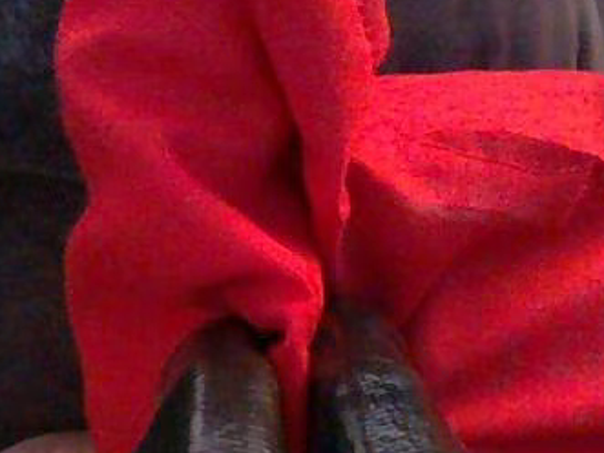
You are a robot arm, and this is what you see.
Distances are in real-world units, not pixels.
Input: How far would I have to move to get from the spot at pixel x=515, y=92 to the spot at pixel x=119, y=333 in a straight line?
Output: about 0.071 meters
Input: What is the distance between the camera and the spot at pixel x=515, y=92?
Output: about 0.121 meters
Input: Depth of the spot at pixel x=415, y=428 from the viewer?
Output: about 0.065 meters
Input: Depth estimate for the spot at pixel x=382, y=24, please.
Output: about 0.091 meters
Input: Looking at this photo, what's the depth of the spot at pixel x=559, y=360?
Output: about 0.100 meters
